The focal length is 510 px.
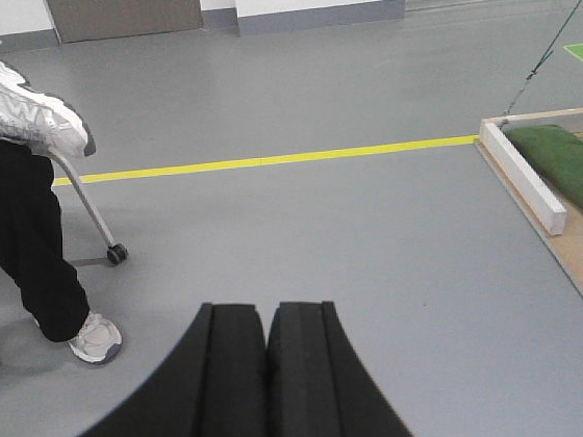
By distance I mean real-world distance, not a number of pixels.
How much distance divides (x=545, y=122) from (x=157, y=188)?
1.355 m

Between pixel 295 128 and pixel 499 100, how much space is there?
0.829 meters

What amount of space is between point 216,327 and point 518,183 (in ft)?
5.295

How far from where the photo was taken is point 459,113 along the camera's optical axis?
206.0 centimetres

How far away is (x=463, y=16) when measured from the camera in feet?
9.802

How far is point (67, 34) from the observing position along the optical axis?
10.910 feet

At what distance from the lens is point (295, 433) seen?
0.287ft

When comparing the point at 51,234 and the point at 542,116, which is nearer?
the point at 51,234

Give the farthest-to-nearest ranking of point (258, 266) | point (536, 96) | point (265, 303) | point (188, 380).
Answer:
point (536, 96)
point (258, 266)
point (265, 303)
point (188, 380)

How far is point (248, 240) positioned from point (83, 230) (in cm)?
56.7

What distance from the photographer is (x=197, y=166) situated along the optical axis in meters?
1.933

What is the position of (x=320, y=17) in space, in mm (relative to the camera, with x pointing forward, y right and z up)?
(3065, 170, 1201)

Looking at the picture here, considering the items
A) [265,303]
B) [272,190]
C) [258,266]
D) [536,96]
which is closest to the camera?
[265,303]

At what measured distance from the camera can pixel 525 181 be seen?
5.017ft

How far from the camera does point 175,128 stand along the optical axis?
7.263 ft

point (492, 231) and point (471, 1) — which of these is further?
point (471, 1)

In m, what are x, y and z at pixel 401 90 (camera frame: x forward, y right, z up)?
(2.290, 0.484, 0.568)

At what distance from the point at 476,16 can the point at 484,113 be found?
122.4cm

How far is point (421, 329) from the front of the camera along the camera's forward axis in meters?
1.234

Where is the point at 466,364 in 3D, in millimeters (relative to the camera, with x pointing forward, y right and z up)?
(1149, 379, -317)

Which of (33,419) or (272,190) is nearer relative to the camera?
(33,419)

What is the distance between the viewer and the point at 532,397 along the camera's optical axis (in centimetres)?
107.3

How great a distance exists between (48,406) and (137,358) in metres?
0.214
